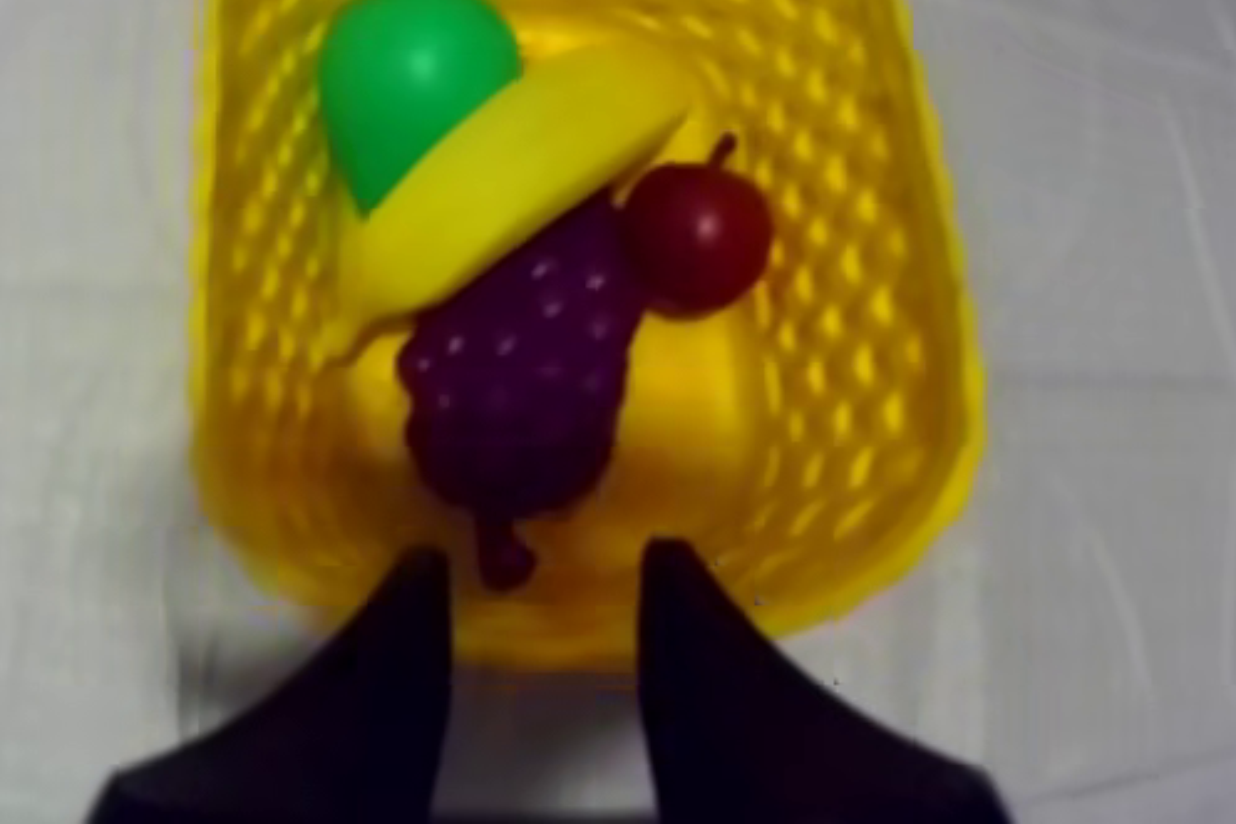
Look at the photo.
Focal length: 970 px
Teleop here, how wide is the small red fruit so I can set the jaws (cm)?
approx. 4.3 centimeters
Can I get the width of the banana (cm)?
approx. 3.5 centimeters
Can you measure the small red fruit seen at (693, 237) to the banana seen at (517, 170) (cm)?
approx. 6.0 centimeters
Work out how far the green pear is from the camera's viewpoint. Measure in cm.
approx. 25.0 centimeters
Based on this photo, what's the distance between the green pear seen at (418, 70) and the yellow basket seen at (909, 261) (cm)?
approx. 14.1 centimeters
